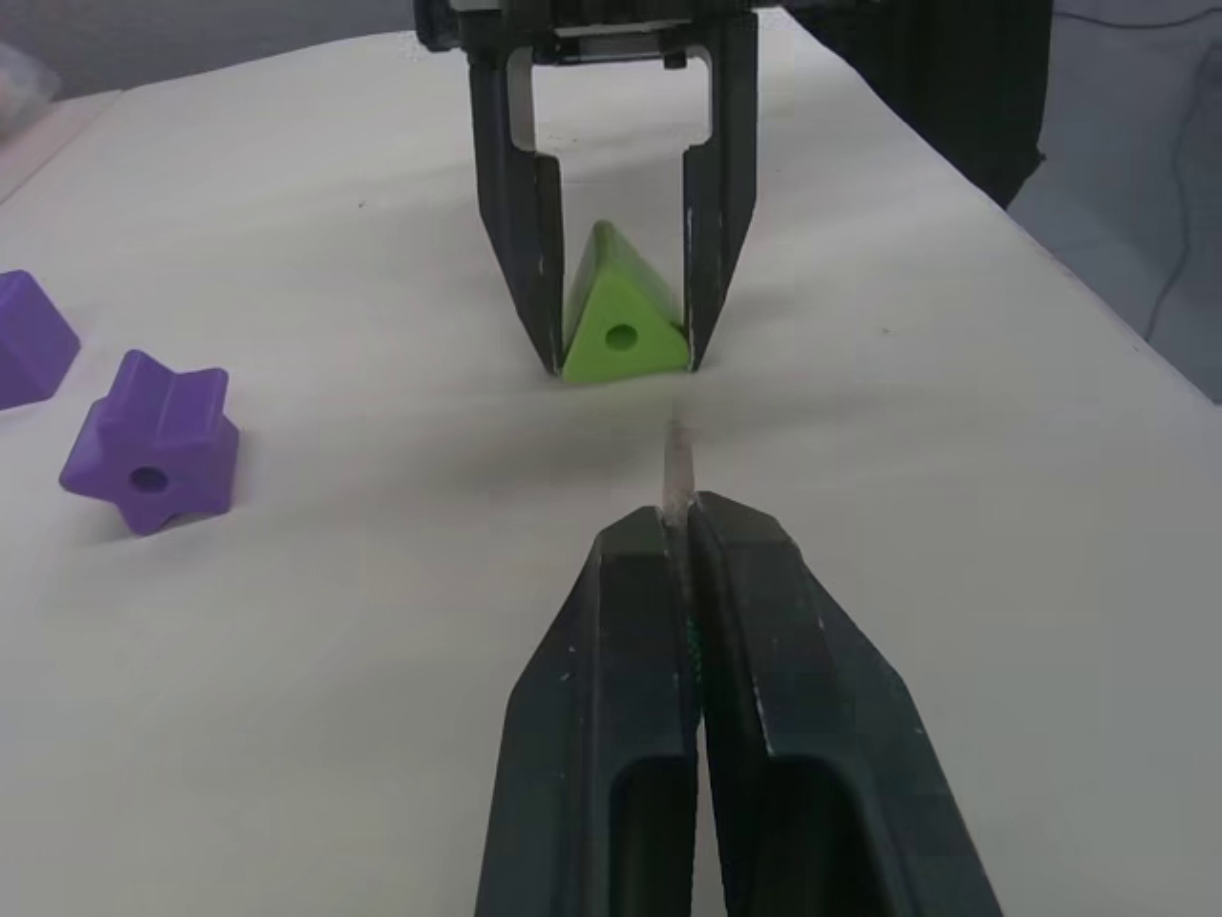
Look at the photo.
Q: Is it accurate to tell a viewer of this photo that the purple cube at pixel <41, 344> sits on the left side of the light green block at pixel <621, 310>?
A: yes
Q: If this shot were printed on clear film and looked at from the front, would the purple cube at pixel <41, 344> appear on the left or right of the light green block at pixel <621, 310>?
A: left
